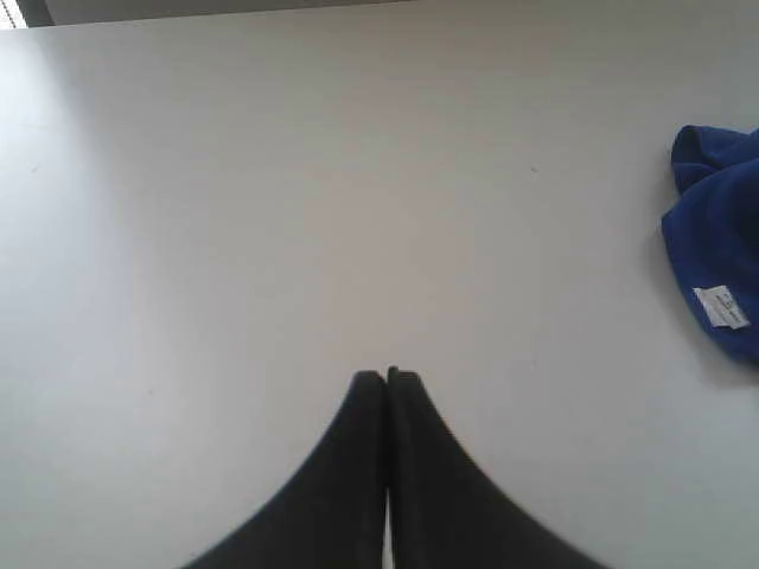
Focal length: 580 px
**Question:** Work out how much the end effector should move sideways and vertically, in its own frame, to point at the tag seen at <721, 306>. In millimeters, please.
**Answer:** 168 mm right; 53 mm down

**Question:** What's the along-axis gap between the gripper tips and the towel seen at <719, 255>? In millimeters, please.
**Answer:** 191 mm

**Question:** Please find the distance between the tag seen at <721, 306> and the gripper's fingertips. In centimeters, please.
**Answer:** 24.1 cm

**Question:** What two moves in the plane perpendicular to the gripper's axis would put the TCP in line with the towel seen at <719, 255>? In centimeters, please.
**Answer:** 17.8 cm right; 3.6 cm down

